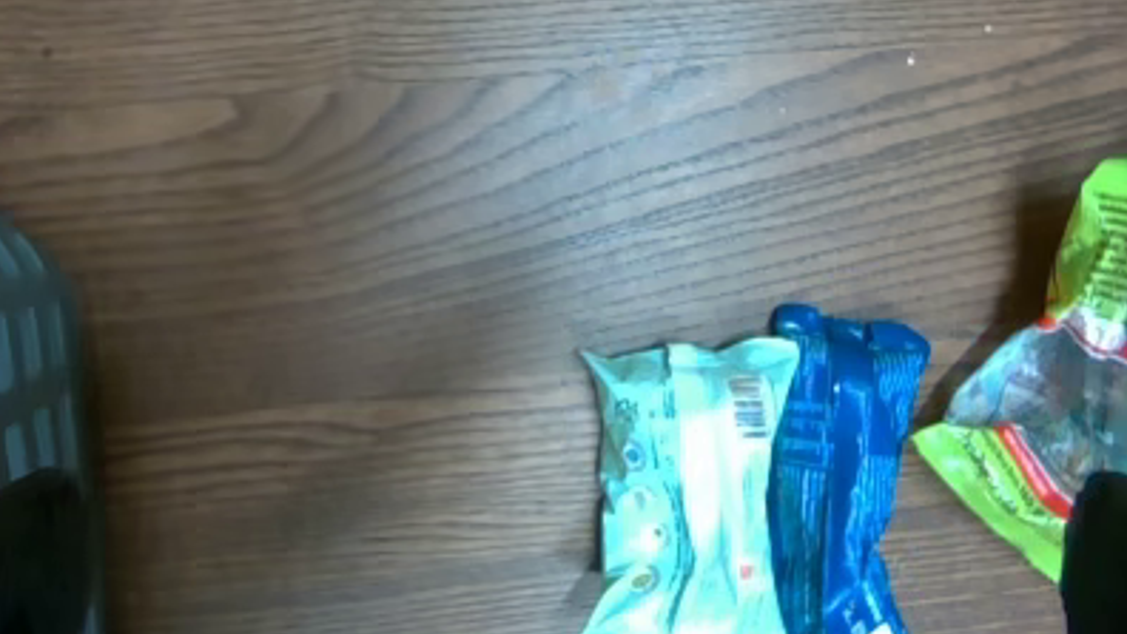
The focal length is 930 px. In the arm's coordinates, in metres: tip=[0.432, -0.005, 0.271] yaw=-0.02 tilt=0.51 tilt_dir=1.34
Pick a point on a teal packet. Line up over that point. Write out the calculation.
Teal packet: pixel (690, 402)
Spot straight below the gripper: (479, 305)
Offset right in the image ≈ 0.078 m
Offset up in the image ≈ -0.033 m
Image right, in the arm's axes = (cos(yaw), sin(yaw)) = (cos(-0.02), sin(-0.02)) = (1.000, -0.020)
Image up, in the arm's axes = (-sin(yaw), cos(yaw)) = (0.020, 1.000)
Move = offset right × image right + offset up × image up = 0.078 × (1.000, -0.020) + (-0.033) × (0.020, 1.000) = (0.077, -0.035) m
Target = tip + move = (0.432, -0.005) + (0.077, -0.035) = (0.509, -0.040) m
Distance to move = √(0.077² + (-0.035)²) = 0.085 m
Lined up before moving (within 0.02 m)? 0.085 ≥ 0.02, so no
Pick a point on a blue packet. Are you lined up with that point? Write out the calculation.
Blue packet: pixel (849, 359)
Spot straight below the gripper: (479, 305)
Offset right in the image ≈ 0.143 m
Offset up in the image ≈ -0.019 m
Image right, in the arm's axes = (cos(yaw), sin(yaw)) = (cos(-0.02), sin(-0.02)) = (1.000, -0.020)
Image up, in the arm's axes = (-sin(yaw), cos(yaw)) = (0.020, 1.000)
Move = offset right × image right + offset up × image up = 0.143 × (1.000, -0.020) + (-0.019) × (0.020, 1.000) = (0.143, -0.022) m
Target = tip + move = (0.432, -0.005) + (0.143, -0.022) = (0.575, -0.027) m
Distance to move = √(0.143² + (-0.022)²) = 0.145 m
Lined up (within 0.02 m)? 0.145 ≥ 0.02, so no
